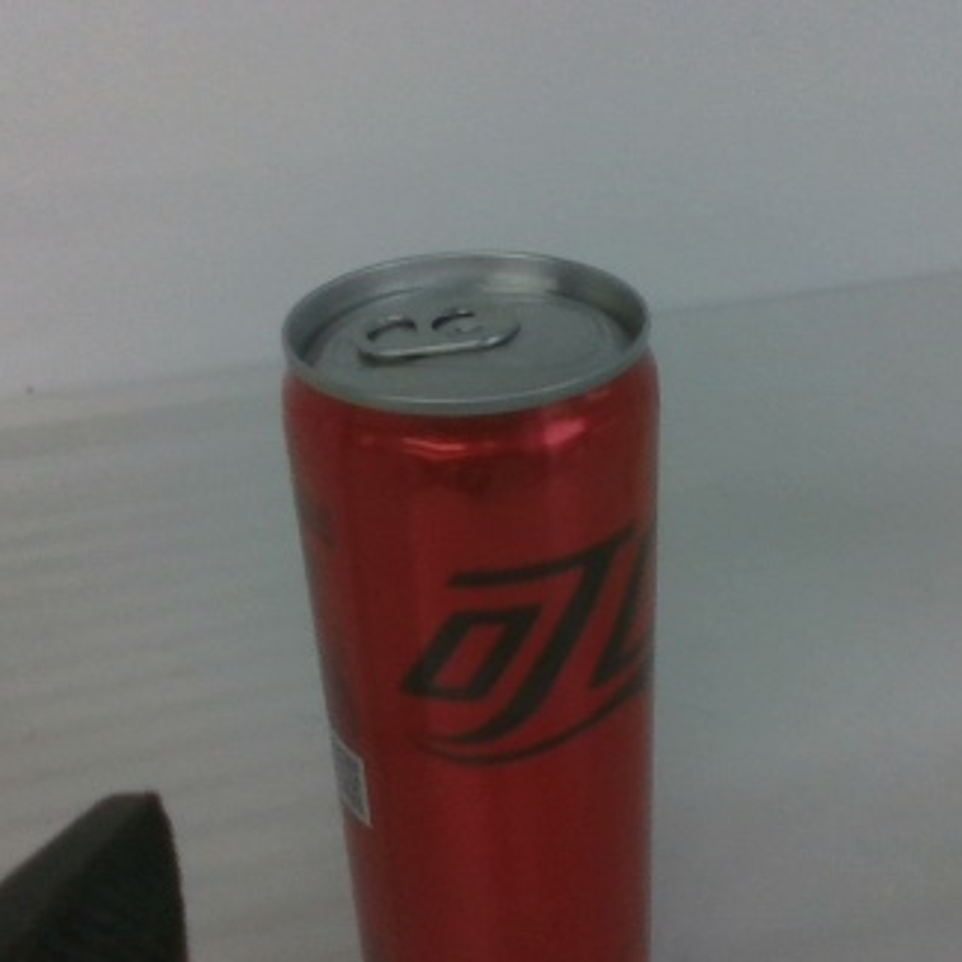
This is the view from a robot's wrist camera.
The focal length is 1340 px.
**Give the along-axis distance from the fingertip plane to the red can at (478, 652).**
70 mm

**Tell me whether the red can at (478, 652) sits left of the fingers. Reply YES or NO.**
YES

